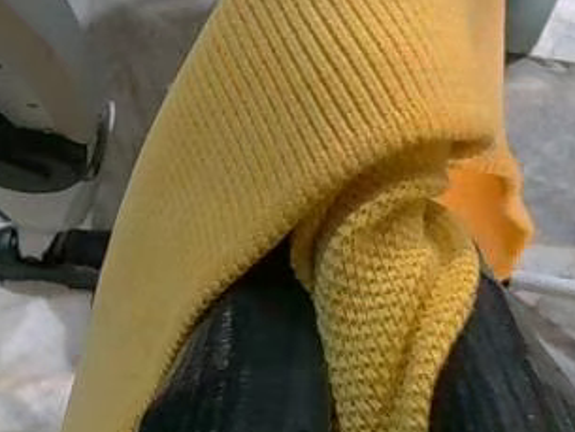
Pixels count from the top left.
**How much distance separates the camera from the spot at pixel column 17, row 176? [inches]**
About 22.3 inches.

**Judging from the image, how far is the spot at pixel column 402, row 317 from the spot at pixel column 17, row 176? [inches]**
About 21.5 inches.

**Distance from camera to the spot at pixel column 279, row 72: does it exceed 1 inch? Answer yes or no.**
Yes.

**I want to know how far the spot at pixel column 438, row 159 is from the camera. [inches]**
About 2.8 inches.

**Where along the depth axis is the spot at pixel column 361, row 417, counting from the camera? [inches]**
About 2.5 inches.

